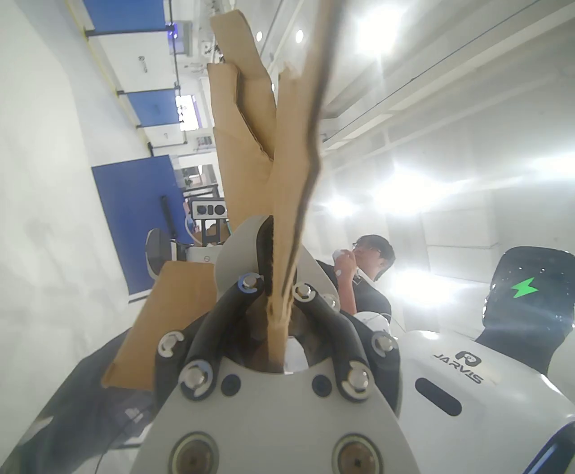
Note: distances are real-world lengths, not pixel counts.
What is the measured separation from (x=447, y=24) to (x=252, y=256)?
5263mm

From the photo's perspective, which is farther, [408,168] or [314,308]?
[408,168]

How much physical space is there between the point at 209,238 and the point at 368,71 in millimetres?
5775

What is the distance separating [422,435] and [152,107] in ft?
18.146

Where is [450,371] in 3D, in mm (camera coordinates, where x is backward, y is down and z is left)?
(-311, 207, -263)

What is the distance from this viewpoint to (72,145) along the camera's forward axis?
0.450 meters

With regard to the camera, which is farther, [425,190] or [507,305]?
[425,190]

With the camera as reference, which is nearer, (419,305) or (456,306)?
(456,306)

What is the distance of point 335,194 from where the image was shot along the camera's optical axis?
6293mm

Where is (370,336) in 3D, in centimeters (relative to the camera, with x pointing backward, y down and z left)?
(-7.4, 3.5, -3.2)

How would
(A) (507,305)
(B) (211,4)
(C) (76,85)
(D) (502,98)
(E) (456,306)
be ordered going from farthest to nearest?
(B) (211,4)
(E) (456,306)
(D) (502,98)
(C) (76,85)
(A) (507,305)

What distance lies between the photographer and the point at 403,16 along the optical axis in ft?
10.933

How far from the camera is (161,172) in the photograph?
2.230 ft

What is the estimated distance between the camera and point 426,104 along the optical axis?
4.088 m

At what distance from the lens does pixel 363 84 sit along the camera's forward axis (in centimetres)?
467.4

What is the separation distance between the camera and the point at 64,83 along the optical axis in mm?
454

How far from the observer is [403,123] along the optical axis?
178.56 inches

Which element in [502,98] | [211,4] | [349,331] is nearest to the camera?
[349,331]

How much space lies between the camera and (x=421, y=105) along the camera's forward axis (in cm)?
416.3

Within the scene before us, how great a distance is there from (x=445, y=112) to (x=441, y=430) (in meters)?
5.315

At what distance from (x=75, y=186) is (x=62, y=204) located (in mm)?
86

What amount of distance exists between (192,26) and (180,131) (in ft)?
8.401

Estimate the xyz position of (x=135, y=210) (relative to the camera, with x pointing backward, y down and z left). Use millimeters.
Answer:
(-623, -77, 423)
